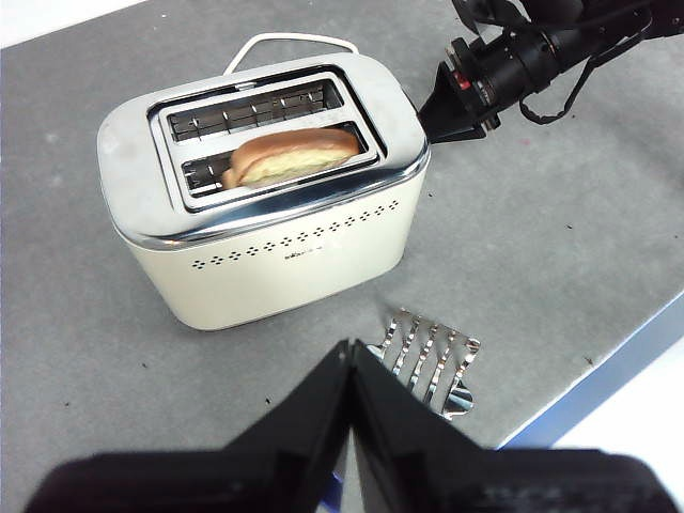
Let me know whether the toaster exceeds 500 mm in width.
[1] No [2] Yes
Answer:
[1] No
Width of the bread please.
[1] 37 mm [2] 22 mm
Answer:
[1] 37 mm
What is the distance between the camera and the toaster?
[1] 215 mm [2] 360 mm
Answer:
[2] 360 mm
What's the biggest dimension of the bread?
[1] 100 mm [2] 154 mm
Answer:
[1] 100 mm
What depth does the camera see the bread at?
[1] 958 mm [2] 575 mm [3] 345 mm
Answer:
[3] 345 mm
